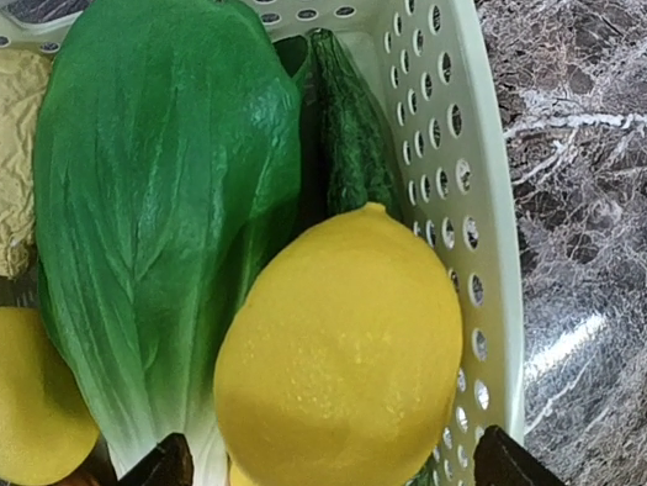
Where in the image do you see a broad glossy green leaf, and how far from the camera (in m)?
(152, 180), 0.099 m

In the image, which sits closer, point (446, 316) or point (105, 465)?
point (446, 316)

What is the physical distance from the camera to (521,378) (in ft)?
0.302

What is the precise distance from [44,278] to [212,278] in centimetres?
6.2

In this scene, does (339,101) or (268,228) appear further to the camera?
(339,101)

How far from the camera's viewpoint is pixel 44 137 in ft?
0.345

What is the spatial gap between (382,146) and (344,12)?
57mm

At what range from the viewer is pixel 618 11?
0.174 m

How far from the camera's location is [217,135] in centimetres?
10.1

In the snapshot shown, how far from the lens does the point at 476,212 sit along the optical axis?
0.099 metres

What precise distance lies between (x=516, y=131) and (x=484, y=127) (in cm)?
10.2

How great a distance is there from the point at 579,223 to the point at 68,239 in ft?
0.676

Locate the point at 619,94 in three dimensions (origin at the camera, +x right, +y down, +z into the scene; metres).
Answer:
(0.156, -0.077, 0.175)

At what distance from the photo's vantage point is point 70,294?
0.347ft

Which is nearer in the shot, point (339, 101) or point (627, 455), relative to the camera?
point (339, 101)

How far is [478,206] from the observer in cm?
9.7

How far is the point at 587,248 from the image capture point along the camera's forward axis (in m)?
0.176

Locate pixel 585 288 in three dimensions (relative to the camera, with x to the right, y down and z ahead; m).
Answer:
(0.127, 0.022, 0.177)
